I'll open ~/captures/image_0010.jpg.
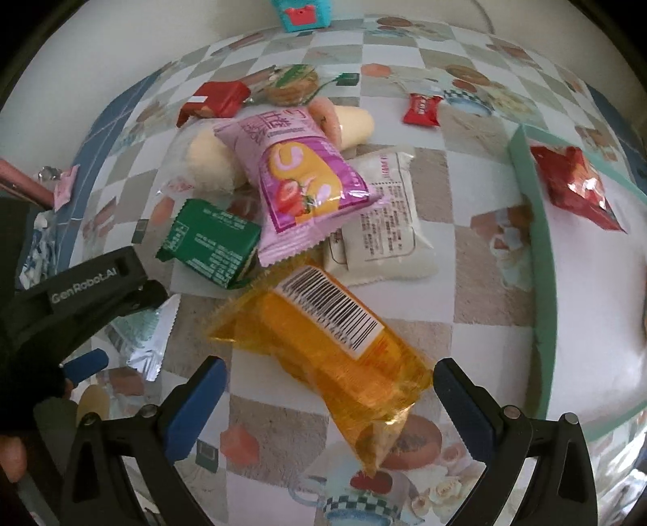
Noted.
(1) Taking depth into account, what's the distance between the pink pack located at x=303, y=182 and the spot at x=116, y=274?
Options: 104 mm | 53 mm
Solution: 104 mm
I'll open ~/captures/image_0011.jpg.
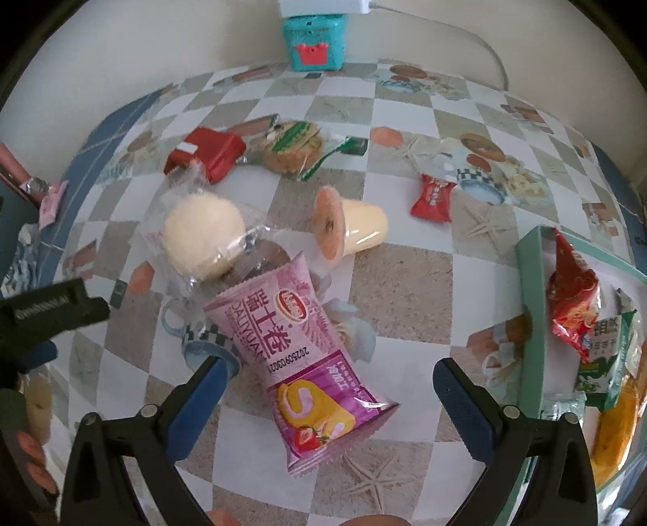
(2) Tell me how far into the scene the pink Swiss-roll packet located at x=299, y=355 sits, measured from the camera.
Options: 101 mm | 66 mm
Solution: 101 mm
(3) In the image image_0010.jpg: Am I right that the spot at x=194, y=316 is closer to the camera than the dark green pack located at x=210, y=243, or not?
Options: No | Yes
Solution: No
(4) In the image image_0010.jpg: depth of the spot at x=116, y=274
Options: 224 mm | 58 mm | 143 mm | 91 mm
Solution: 91 mm
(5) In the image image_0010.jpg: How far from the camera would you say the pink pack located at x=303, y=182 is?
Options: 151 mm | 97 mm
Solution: 97 mm
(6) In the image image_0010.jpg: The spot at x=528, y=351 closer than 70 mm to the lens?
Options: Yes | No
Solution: No
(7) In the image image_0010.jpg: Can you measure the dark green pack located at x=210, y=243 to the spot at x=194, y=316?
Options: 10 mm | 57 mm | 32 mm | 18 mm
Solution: 57 mm
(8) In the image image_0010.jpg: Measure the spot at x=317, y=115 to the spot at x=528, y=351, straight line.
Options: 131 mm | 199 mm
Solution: 199 mm
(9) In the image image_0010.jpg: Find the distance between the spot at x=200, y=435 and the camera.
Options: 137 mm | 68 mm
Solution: 137 mm
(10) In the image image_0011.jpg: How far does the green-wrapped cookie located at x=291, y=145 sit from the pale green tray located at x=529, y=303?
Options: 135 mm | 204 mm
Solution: 204 mm
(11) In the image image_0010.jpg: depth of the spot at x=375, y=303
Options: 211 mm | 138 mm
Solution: 138 mm
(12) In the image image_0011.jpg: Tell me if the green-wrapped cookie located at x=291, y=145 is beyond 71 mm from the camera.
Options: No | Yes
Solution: Yes
